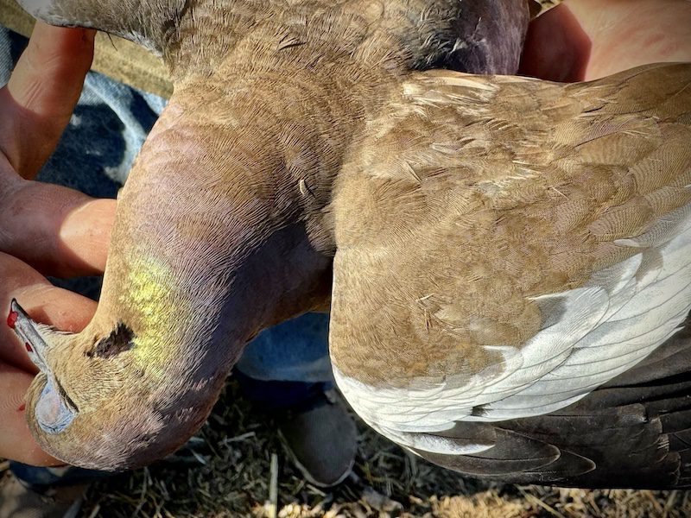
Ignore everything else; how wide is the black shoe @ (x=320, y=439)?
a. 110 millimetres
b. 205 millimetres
a
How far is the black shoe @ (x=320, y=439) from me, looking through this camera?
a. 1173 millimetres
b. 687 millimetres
a
